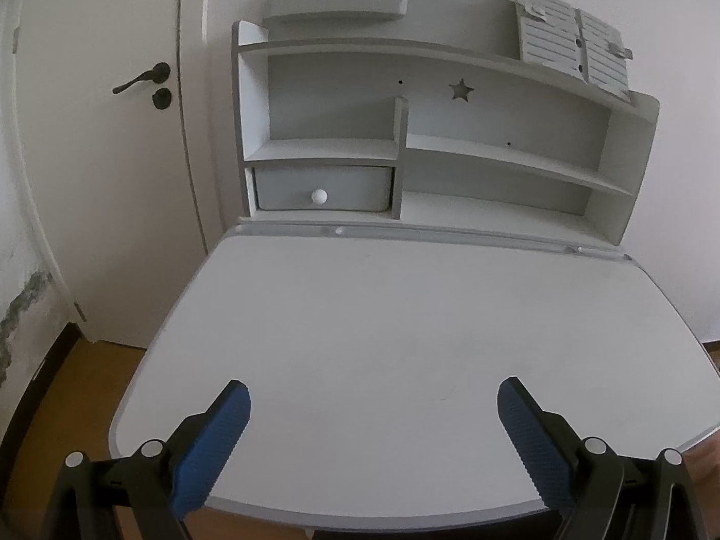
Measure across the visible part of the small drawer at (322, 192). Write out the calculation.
True size ≈ 7.0 cm
Endpoints: (322, 209), (323, 165)
Size in pixels = sqrt((323 - 322)^2 + (209 - 165)^2) = 44 px
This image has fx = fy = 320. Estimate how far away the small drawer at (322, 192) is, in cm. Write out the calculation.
Distance from the camera = focal length * true size / size in pixels = 320 * 7.0 / 44 = 50.9 cm
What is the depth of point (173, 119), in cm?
52.1
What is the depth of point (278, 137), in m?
0.54
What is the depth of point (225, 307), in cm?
32.5
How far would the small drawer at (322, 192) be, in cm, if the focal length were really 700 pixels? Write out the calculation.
Distance from the camera = focal length * true size / size in pixels = 700 * 7.0 / 44 = 111.4 cm
